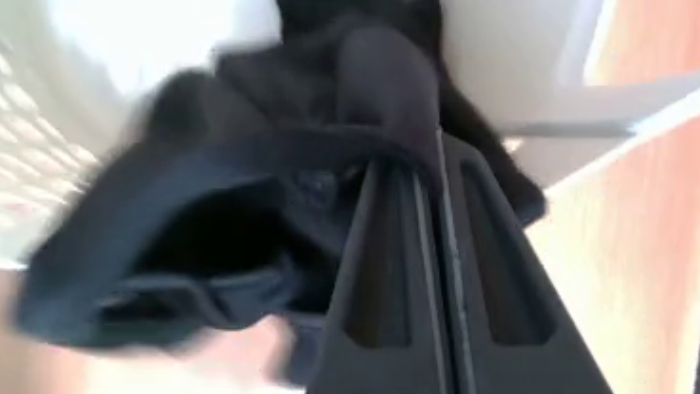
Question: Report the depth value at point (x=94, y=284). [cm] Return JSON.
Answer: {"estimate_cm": 22.3}

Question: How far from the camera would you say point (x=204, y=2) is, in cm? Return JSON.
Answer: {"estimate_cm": 55.2}

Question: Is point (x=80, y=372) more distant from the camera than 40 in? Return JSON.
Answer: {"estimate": false}

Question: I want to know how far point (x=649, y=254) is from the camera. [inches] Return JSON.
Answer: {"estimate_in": 24.4}

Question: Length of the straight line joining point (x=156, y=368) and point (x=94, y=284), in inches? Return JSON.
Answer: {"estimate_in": 15.4}

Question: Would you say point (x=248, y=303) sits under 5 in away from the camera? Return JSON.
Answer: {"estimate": false}

